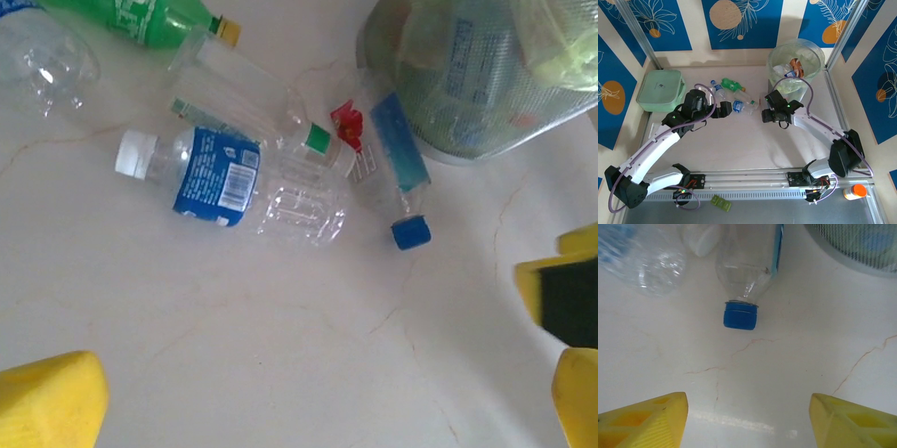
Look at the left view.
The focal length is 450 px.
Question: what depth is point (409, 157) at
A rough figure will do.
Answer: around 40 cm

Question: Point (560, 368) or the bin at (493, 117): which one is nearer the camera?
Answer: point (560, 368)

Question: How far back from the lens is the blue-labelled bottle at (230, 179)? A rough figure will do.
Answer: around 30 cm

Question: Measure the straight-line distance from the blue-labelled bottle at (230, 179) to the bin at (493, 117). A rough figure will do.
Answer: around 25 cm

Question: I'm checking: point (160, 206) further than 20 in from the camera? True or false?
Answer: false

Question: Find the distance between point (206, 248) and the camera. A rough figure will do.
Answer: around 34 cm

